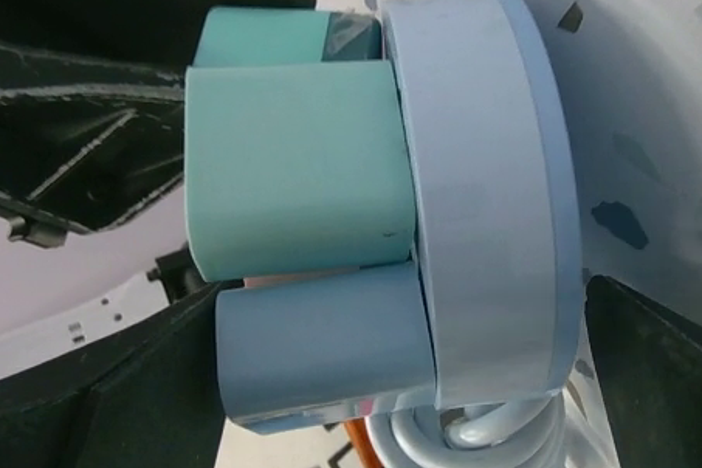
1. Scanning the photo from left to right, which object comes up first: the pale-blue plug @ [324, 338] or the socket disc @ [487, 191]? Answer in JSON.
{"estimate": "the pale-blue plug"}
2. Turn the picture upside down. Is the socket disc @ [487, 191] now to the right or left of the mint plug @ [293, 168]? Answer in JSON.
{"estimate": "left"}
